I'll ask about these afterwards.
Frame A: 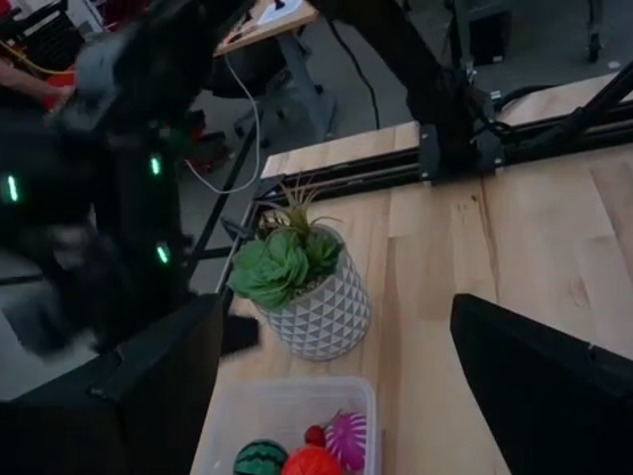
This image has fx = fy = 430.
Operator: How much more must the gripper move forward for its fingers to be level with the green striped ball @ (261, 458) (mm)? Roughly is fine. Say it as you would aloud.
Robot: Two hundred thirty-three millimetres
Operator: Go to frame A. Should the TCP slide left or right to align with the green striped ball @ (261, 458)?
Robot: Left
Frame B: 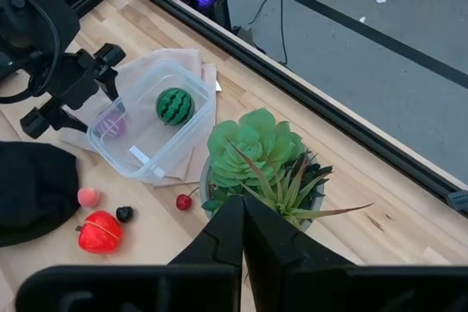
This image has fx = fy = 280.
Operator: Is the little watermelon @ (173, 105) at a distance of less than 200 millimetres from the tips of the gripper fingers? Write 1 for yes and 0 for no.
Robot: 0
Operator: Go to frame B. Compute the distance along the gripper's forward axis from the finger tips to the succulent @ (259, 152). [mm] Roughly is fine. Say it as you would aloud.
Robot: One hundred sixty-seven millimetres
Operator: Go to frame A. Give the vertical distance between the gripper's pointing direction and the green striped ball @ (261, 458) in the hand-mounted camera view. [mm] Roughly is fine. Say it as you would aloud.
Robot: Two hundred ninety-three millimetres down
